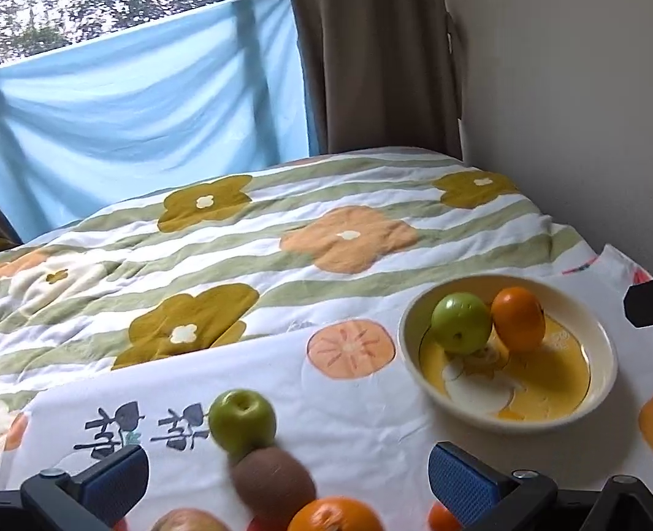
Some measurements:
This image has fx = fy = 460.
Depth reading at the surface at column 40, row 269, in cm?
102.2 centimetres
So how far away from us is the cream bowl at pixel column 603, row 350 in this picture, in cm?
35.2 centimetres
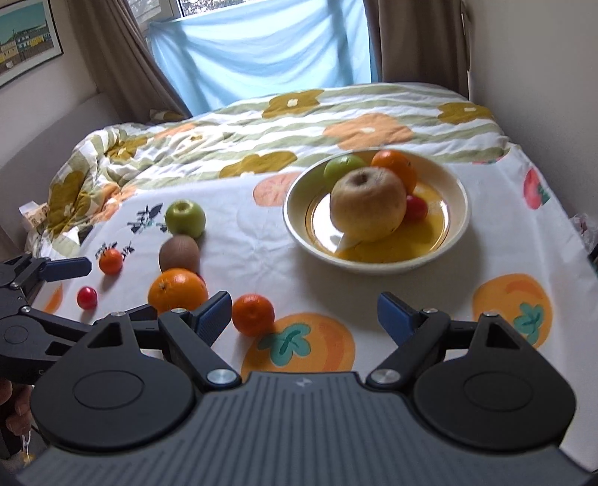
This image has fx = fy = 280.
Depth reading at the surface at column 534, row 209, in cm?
24.4 centimetres
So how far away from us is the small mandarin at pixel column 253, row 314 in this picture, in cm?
21.8 centimetres
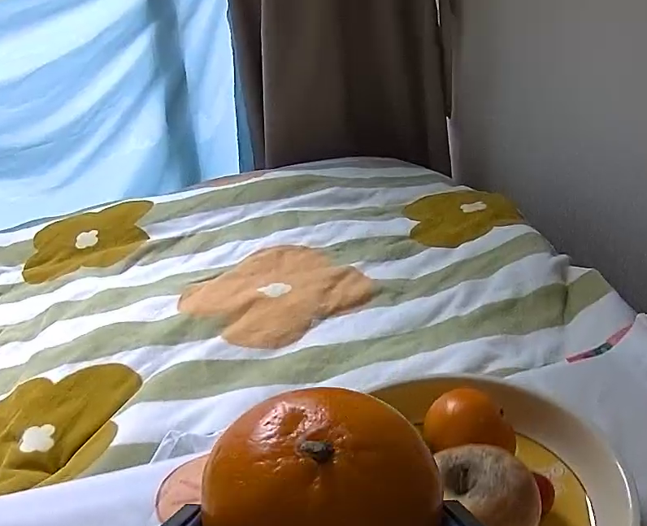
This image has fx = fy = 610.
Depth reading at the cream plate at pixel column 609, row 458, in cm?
31.4 centimetres
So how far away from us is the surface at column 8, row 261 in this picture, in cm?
113.4 centimetres
